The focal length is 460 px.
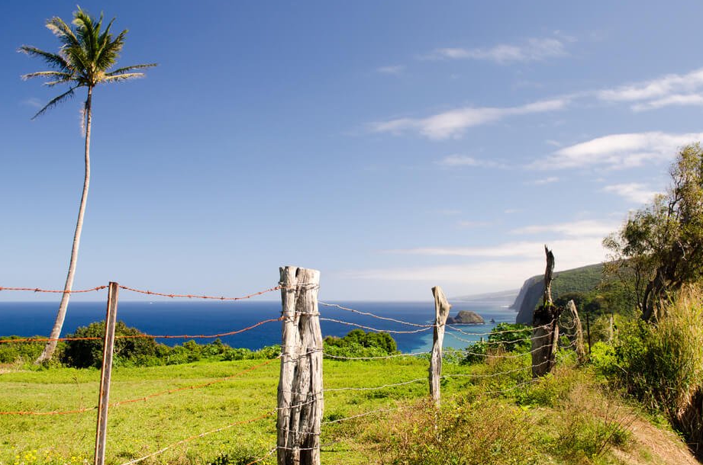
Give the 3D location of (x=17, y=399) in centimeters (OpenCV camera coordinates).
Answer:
(-847, 424, 1139)

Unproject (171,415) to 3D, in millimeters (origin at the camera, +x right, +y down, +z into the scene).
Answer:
(-3892, 3968, 9752)

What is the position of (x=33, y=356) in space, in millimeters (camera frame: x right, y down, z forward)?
(-14773, 5766, 20839)

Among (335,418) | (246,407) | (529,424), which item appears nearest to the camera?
(529,424)

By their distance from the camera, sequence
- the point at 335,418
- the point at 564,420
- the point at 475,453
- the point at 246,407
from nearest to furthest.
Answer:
1. the point at 475,453
2. the point at 564,420
3. the point at 335,418
4. the point at 246,407

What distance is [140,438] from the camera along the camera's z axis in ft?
24.6

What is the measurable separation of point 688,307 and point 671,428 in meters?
2.59

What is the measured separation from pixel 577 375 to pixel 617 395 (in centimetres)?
99

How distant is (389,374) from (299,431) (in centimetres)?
1155

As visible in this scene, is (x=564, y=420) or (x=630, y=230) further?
(x=630, y=230)

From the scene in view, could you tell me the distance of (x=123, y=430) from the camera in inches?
326

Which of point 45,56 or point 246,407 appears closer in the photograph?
point 246,407

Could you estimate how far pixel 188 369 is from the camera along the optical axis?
18159mm

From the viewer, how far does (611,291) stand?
33.6 metres

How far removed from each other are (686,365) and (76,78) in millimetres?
27431

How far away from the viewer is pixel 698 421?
865cm

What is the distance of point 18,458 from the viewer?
487 centimetres

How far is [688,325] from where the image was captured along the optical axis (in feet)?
30.0

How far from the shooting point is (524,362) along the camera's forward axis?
1240 cm

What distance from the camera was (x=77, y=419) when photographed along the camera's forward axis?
369 inches

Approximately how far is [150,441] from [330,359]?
1480 centimetres

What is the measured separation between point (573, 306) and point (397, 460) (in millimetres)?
8975

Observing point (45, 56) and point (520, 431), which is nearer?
point (520, 431)
